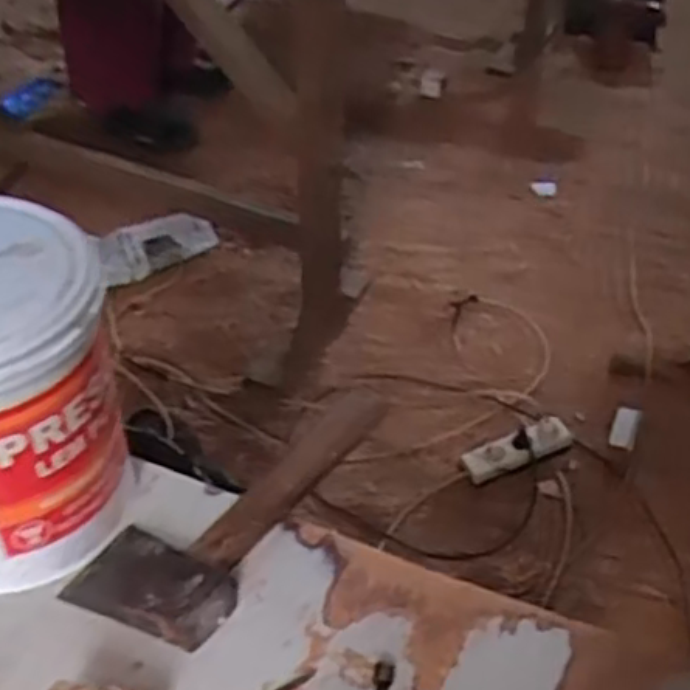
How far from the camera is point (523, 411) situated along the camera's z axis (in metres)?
1.744

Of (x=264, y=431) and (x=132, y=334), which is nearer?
(x=264, y=431)

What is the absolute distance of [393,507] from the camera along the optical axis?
158.6 cm

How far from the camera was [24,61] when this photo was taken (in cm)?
253.5

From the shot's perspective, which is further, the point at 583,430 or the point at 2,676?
the point at 583,430

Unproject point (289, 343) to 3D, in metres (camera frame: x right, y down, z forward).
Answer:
(-0.105, 0.001, 1.853)

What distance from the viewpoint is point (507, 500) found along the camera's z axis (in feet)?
5.227

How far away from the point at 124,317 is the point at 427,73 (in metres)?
1.056

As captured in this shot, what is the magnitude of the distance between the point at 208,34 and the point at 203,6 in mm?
45

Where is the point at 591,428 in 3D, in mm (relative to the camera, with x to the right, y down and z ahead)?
(436, 149, 1689)

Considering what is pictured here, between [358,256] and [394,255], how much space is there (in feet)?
0.268

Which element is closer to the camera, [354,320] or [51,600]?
[51,600]

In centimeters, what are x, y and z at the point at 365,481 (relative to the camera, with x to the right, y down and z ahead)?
(3.6, 24.2, 168.3)

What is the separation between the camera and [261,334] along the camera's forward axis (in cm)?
188.6

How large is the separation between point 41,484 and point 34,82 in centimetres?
211.2

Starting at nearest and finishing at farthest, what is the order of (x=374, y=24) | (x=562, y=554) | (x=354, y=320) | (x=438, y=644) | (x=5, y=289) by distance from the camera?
(x=5, y=289), (x=438, y=644), (x=562, y=554), (x=354, y=320), (x=374, y=24)

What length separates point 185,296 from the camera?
2.009 m

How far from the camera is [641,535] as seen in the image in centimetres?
155.8

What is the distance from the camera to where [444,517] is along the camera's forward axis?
1571mm

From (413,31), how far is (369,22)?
0.632ft

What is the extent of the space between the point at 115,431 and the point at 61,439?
7.1 centimetres

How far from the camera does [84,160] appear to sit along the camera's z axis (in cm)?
194.3

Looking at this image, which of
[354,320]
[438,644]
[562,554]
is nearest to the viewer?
[438,644]
